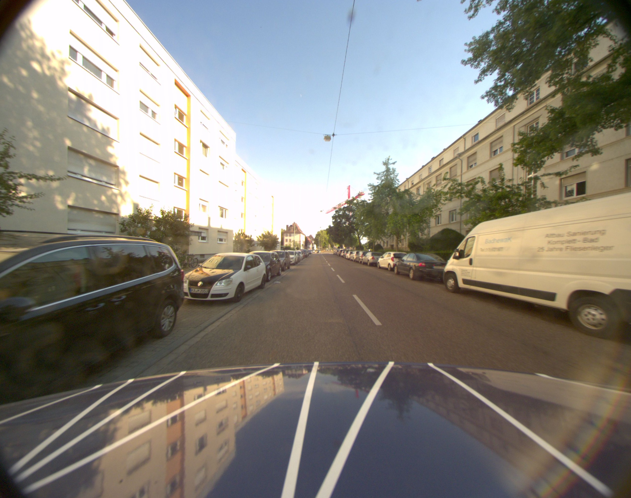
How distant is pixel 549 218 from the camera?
4.73 metres

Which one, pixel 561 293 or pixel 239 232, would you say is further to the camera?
pixel 239 232

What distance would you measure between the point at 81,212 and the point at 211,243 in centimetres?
1174

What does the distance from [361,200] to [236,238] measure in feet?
60.5

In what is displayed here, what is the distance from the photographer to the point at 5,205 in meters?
6.26

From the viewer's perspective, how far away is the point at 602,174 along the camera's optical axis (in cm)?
1418

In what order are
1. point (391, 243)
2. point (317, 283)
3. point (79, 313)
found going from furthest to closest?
point (391, 243), point (317, 283), point (79, 313)

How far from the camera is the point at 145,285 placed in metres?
3.46

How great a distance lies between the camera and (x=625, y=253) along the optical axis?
347 cm

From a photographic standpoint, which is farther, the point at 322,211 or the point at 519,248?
the point at 322,211

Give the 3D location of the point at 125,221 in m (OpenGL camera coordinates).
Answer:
(-11.52, 1.81, -13.34)

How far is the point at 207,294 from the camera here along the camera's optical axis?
6996mm

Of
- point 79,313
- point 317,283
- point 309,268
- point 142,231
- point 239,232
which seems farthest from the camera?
point 239,232

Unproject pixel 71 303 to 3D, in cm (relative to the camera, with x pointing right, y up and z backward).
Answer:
(-258, -55, -233)

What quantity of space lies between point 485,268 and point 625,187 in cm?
1580

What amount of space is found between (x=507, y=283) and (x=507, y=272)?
0.28 metres

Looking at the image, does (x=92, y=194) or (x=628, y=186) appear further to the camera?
(x=628, y=186)

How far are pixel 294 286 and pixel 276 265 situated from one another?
105 inches

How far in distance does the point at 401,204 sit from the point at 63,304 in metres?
26.3

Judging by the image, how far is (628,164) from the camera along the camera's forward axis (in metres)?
13.1

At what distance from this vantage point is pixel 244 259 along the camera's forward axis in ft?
25.2

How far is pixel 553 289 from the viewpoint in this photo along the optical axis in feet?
14.6

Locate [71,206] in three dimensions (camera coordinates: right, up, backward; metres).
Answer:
(-11.69, 2.15, -10.57)
